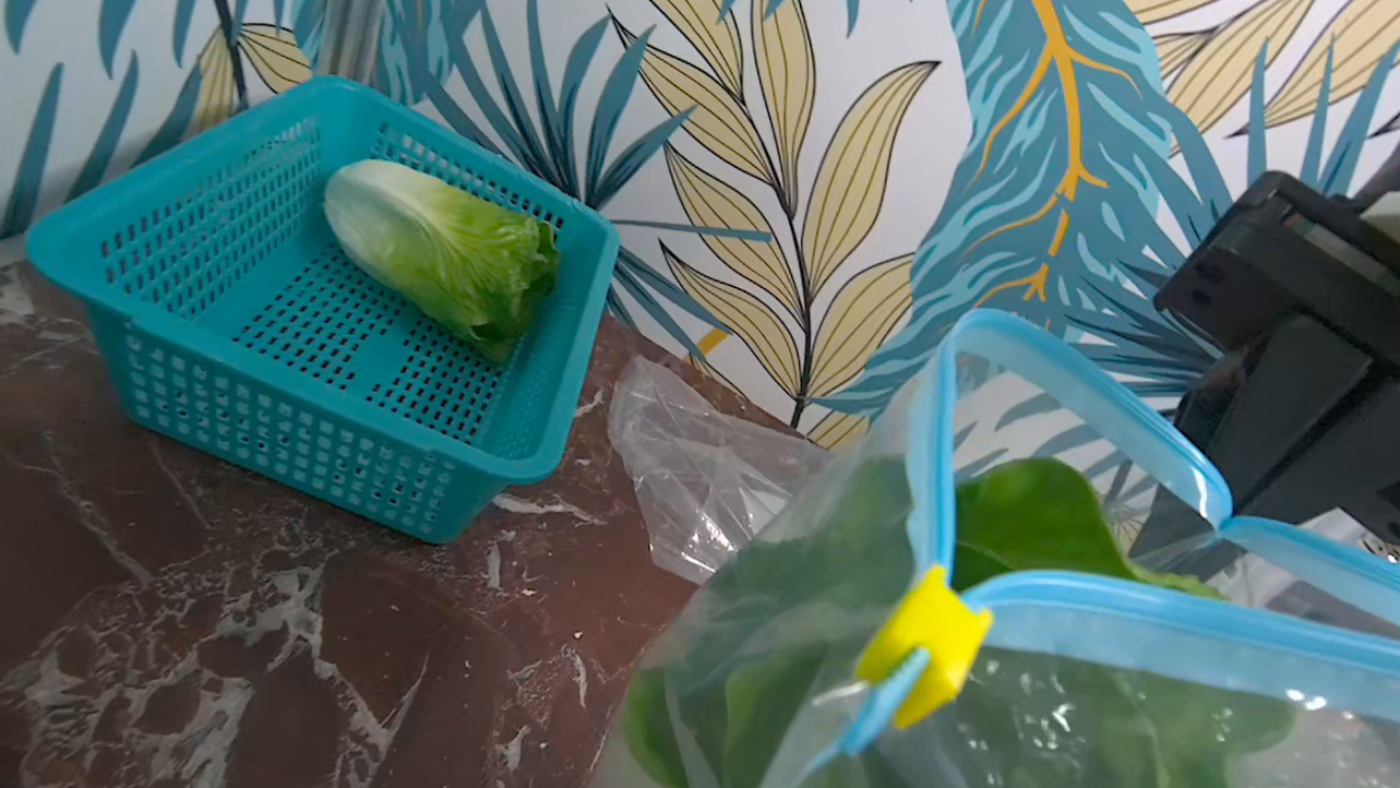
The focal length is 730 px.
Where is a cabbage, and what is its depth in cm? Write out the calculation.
Position in the image: (438, 245)
Endpoints: (401, 294), (469, 194)
Size in pixels = √((469 - 401)² + (294 - 194)²) = 121 px
True size ≈ 9.1 cm
Depth = focal length × true size / size in pixels = 730 × 9.1 / 121 = 54.9 cm
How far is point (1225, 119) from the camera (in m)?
0.607
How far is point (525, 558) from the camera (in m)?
0.485
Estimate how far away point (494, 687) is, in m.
0.410
